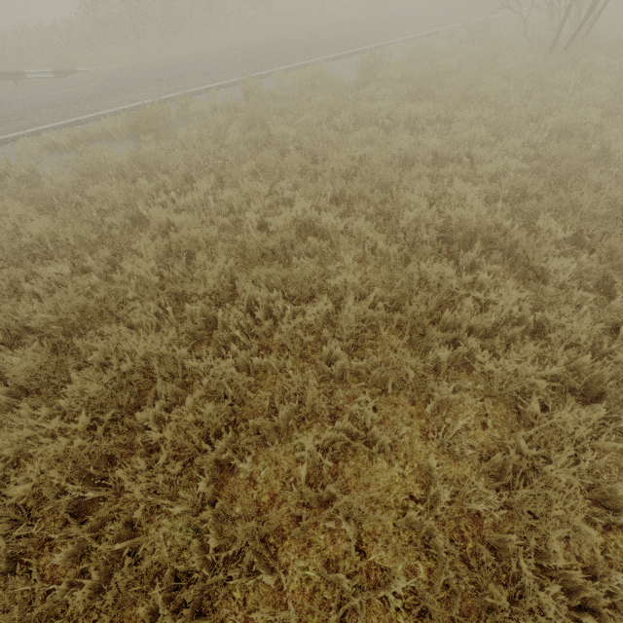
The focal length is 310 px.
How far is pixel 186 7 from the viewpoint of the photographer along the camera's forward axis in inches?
749

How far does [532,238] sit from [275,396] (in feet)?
12.8

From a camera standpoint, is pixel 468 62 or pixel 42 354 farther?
pixel 468 62

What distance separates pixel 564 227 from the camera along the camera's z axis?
4.27 metres

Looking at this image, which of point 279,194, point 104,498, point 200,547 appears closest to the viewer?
point 200,547

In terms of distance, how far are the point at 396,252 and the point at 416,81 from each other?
28.5 ft

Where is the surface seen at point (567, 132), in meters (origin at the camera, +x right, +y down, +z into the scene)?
(4.91, -3.43, 5.98)

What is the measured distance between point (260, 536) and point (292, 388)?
1192mm

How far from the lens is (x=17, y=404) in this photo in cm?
337

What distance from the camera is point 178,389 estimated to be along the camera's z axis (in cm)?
324

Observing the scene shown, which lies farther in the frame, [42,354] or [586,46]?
[586,46]

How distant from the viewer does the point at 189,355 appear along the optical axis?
3.39 meters

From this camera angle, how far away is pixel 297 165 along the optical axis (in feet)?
19.6

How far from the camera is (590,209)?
4070 millimetres

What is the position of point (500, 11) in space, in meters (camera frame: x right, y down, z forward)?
(9.35, -14.82, 15.38)

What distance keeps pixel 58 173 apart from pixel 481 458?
9841mm

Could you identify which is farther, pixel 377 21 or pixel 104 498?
pixel 377 21

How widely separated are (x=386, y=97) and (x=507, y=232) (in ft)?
19.4

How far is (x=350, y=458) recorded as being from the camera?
2830 mm

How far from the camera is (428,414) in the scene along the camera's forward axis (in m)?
3.04

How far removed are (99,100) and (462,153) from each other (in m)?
11.6

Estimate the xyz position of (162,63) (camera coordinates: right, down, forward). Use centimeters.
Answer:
(-643, -1067, 1341)

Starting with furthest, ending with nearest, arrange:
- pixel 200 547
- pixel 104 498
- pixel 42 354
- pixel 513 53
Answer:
pixel 513 53
pixel 42 354
pixel 104 498
pixel 200 547
